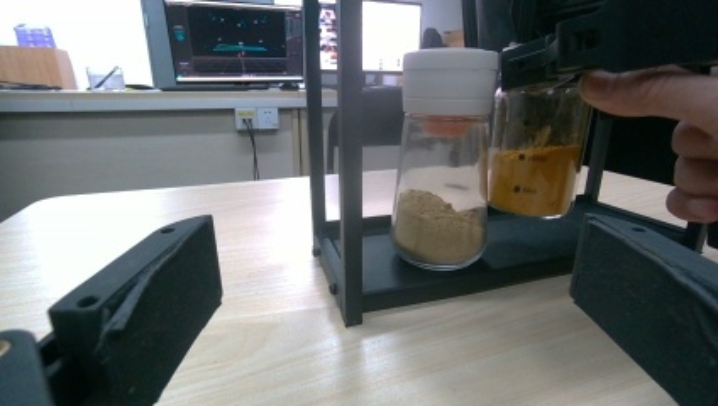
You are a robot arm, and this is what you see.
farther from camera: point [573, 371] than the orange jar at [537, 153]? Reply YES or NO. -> NO
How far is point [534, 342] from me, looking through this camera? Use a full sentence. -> The distance from the camera to point [534, 342] comes out to 24.2 centimetres.
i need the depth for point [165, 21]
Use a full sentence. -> As far as I can tell, point [165, 21] is 163.4 centimetres from the camera.
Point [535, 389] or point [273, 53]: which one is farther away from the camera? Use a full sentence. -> Of point [535, 389] and point [273, 53], the more remote from the camera is point [273, 53].
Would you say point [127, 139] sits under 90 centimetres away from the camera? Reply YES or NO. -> NO
